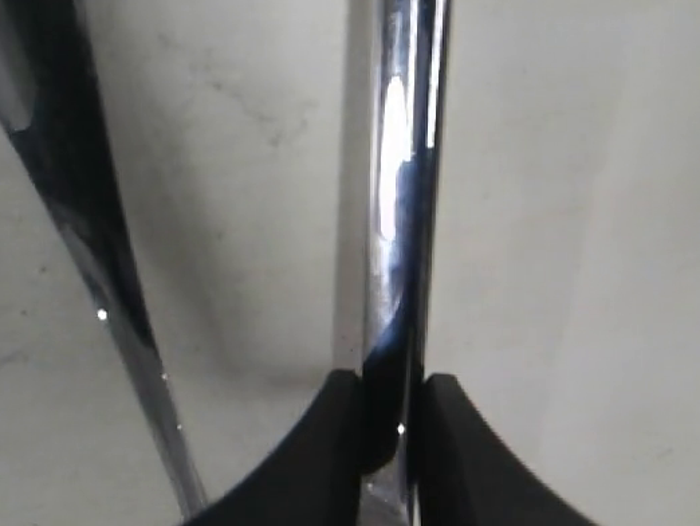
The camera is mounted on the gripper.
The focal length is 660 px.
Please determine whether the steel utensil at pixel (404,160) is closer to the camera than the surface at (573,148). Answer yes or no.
Yes
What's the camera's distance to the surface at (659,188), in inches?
~5.5 inches
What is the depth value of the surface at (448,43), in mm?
~106 millimeters
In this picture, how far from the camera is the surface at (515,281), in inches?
~5.6 inches
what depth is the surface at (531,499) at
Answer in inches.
~3.0 inches
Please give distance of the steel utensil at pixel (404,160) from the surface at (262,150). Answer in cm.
~2.4 centimeters
